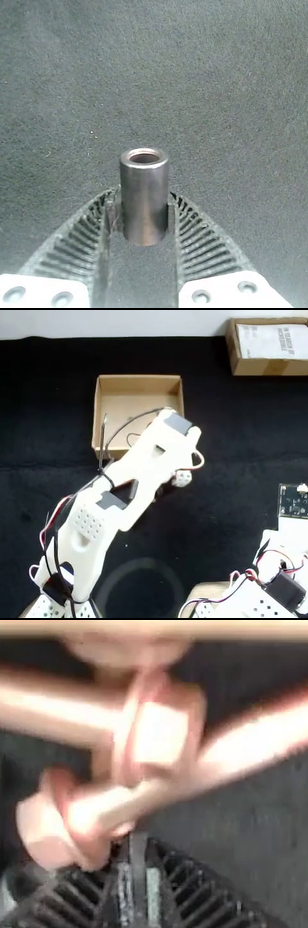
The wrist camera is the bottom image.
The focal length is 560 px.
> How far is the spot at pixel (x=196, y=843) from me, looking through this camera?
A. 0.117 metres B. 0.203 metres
A
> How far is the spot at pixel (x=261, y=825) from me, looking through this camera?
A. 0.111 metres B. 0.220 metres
A
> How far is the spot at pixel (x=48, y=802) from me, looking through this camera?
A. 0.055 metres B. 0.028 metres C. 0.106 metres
C
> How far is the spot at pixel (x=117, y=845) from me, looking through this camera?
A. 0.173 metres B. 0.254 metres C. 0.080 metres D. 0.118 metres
D
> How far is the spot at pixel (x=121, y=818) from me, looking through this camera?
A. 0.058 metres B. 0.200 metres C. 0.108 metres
C
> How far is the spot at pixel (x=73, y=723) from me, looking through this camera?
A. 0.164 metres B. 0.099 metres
B
